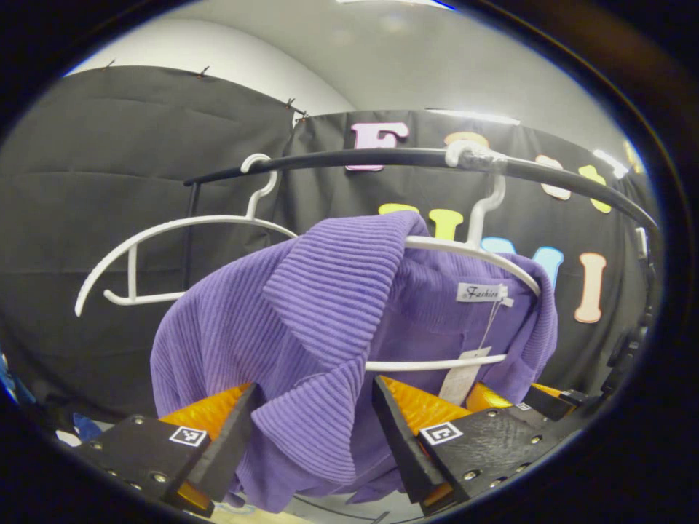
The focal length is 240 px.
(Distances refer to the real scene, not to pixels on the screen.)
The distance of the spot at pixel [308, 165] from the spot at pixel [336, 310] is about 21.0 cm.
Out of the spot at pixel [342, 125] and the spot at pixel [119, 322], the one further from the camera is the spot at pixel [342, 125].
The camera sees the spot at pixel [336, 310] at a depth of 8.6 cm.
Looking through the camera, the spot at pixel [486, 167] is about 13.7 cm away.
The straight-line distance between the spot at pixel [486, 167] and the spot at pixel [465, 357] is 17.4 cm.
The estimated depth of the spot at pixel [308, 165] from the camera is 23.5 cm.
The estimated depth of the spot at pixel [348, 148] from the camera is 106.0 cm.
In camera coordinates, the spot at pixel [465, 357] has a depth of 17.2 cm.
